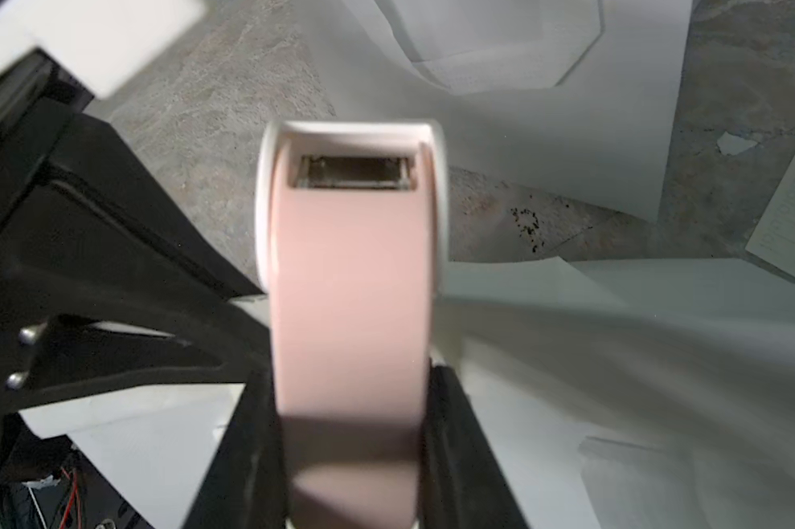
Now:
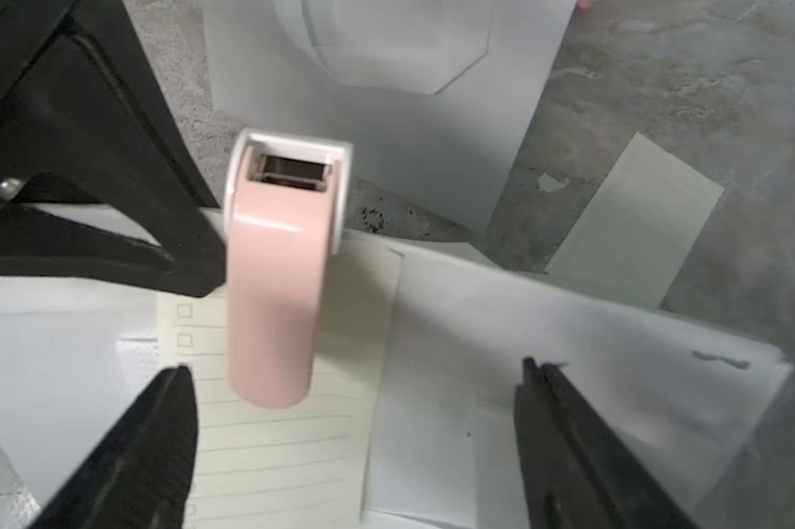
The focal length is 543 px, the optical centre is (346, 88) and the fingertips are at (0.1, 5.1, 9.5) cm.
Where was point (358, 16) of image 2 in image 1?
[453, 23]
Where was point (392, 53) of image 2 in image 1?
[498, 53]
